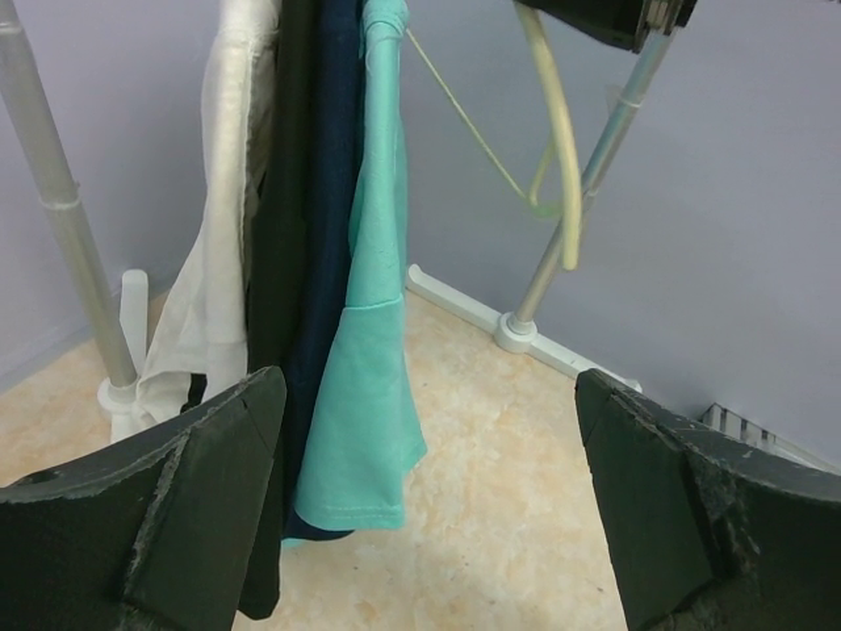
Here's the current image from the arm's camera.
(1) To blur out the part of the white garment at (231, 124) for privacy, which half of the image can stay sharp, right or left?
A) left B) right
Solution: B
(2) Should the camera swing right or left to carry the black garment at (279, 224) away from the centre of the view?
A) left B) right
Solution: B
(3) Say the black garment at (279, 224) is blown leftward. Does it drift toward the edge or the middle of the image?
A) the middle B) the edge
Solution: B
